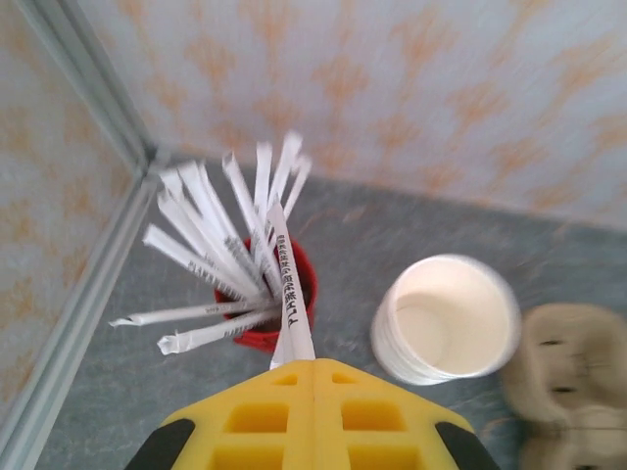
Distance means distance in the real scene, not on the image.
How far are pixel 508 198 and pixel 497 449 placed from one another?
30.2 centimetres

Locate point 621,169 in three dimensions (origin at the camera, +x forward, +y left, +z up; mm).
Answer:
(424, -347, 73)

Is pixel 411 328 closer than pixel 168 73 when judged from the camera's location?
Yes

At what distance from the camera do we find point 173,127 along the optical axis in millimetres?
540

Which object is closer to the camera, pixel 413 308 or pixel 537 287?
pixel 413 308

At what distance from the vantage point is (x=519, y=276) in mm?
479

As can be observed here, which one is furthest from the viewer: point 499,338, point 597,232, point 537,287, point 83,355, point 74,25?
point 597,232

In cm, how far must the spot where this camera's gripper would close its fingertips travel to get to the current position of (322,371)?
1.3

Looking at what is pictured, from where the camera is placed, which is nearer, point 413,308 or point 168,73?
point 413,308

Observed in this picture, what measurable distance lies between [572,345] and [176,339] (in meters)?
0.378

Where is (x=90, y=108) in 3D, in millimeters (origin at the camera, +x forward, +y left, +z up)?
(478, 273, 160)

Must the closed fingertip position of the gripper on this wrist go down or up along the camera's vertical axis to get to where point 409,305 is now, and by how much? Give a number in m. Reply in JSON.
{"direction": "down", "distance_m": 0.033}

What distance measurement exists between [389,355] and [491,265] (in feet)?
0.800

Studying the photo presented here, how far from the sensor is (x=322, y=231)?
0.506 meters

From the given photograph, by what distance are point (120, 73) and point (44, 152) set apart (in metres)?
0.131

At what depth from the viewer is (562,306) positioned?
36.3 centimetres

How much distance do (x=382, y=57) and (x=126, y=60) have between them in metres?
0.296

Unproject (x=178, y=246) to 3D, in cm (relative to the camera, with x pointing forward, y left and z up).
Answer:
(31.7, 10.7, -0.9)

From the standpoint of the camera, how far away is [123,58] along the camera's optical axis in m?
0.445

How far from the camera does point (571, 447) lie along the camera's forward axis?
31.7cm

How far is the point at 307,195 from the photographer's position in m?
0.530

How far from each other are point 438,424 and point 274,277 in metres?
0.307

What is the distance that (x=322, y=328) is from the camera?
1.477ft

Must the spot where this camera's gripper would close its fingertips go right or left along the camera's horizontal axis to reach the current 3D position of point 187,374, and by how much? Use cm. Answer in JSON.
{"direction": "left", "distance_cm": 13.6}

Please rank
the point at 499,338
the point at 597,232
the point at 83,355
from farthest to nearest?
the point at 597,232 > the point at 83,355 > the point at 499,338

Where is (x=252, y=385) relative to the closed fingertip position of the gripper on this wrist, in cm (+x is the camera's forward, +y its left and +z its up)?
(-1.7, 1.2, 0.5)

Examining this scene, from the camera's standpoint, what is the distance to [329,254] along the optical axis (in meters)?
0.492
